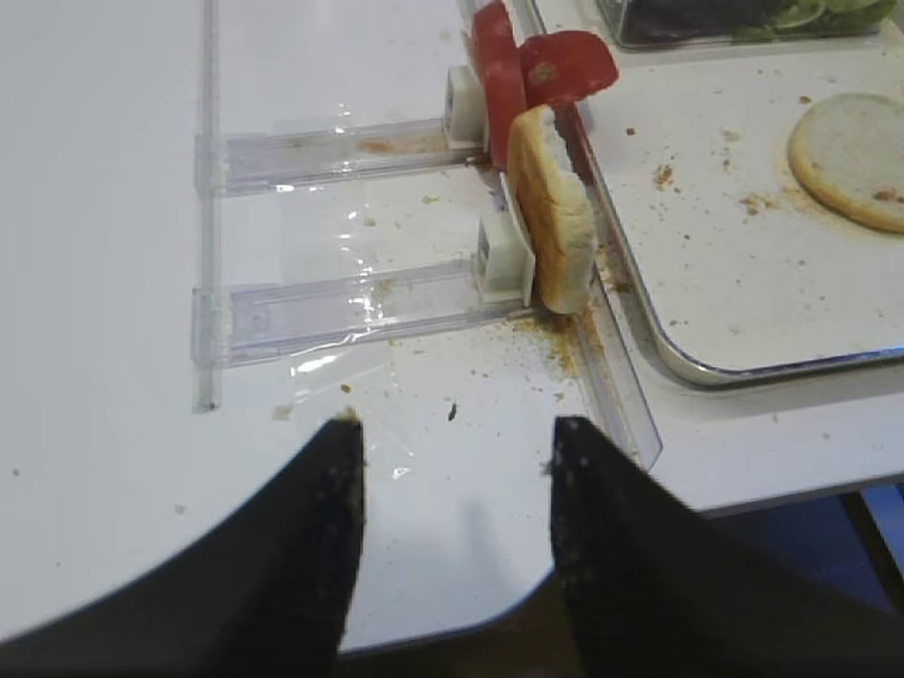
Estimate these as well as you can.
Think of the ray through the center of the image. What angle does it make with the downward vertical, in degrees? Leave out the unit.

30

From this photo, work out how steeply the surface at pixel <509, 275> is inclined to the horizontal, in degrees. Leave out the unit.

86

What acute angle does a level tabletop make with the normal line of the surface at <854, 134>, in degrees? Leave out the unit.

85

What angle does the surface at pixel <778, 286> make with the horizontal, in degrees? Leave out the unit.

0

